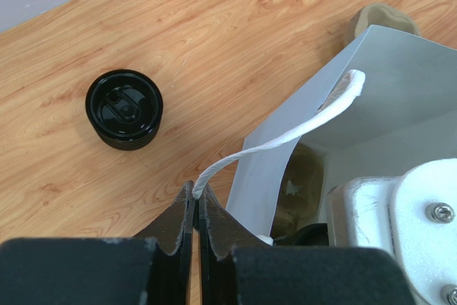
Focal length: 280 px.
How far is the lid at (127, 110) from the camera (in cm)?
32.4
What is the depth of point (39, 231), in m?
0.359
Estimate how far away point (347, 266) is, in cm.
3.1
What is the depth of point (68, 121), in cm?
39.1
